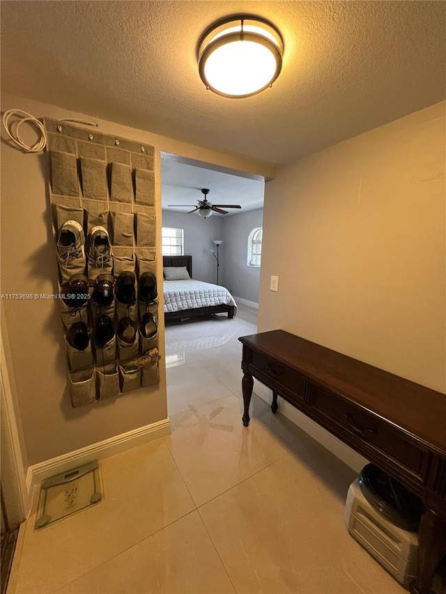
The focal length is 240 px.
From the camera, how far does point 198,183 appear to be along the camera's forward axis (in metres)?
3.79

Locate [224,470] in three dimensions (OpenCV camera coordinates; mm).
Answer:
(7, 1148, 1558)

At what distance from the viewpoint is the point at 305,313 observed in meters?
1.87

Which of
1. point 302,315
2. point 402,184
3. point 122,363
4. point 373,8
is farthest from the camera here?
point 302,315

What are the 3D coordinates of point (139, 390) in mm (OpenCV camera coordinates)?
(-600, 673, 1695)

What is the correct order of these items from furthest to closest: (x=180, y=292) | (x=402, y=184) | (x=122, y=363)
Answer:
(x=180, y=292)
(x=122, y=363)
(x=402, y=184)

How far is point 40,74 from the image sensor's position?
979 mm

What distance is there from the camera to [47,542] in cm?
115

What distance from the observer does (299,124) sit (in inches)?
52.2

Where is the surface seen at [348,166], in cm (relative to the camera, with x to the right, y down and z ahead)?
(81, -84, 151)

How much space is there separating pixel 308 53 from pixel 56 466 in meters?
2.46

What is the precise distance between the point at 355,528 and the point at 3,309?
6.93 ft

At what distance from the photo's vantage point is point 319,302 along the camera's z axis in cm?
175

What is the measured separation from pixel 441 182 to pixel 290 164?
1.05 meters

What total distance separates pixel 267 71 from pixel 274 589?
2088 millimetres

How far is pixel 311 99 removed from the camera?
3.62 feet

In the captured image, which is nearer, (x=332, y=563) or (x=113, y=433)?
(x=332, y=563)

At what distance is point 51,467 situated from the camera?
147 cm

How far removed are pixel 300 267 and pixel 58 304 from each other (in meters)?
1.67

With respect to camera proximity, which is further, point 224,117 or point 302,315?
point 302,315

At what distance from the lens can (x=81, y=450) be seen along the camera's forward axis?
1553 mm

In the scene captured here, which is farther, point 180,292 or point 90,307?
point 180,292

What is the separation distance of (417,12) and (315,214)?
3.50ft
